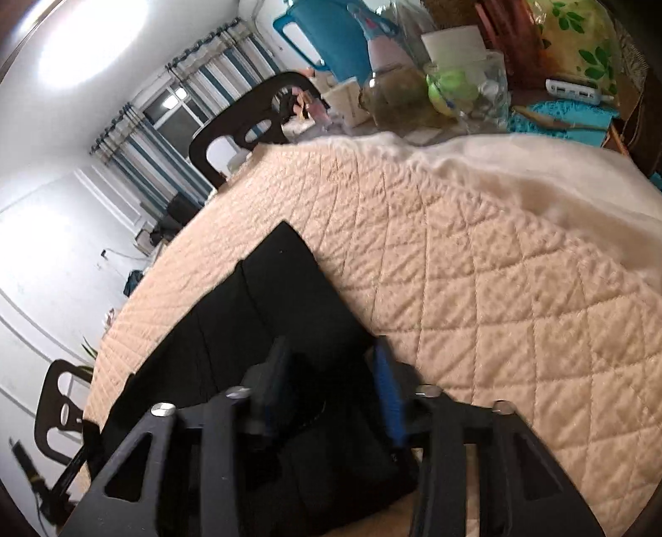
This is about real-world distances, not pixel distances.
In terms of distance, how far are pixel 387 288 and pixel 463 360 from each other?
6.4 centimetres

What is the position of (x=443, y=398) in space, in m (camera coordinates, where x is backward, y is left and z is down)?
(-0.070, -0.036, 0.042)

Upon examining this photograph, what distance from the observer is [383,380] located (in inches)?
3.58

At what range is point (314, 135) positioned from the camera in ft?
1.660

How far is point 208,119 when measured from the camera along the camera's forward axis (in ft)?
10.684

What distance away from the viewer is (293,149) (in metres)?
0.411

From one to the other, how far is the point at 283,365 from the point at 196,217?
0.621m

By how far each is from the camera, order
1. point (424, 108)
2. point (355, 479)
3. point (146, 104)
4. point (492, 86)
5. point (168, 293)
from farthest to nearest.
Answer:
1. point (146, 104)
2. point (168, 293)
3. point (424, 108)
4. point (492, 86)
5. point (355, 479)

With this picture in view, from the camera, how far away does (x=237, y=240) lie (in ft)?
1.083

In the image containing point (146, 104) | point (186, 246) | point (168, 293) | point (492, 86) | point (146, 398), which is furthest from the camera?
point (146, 104)

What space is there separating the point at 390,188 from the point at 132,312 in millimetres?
631

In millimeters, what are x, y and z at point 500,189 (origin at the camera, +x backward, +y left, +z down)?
(-115, -93, -44)

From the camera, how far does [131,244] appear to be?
8.512 ft

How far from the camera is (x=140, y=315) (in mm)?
428

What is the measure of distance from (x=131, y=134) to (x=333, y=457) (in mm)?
4686

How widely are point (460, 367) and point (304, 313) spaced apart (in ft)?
0.309

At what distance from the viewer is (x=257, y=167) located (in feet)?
1.744

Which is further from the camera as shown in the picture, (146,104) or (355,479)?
(146,104)

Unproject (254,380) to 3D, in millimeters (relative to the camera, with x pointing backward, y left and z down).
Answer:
(-86, 28, 41)

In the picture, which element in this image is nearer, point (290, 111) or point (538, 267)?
point (538, 267)

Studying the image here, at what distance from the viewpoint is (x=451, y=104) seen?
195 mm

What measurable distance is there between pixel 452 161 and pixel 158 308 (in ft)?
1.534
